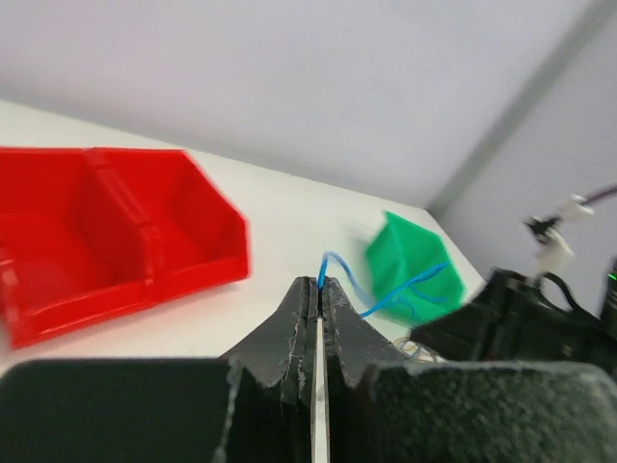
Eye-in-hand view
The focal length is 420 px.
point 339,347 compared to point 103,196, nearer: point 339,347
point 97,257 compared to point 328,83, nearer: point 97,257
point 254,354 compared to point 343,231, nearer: point 254,354
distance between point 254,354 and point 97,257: 41.8 centimeters
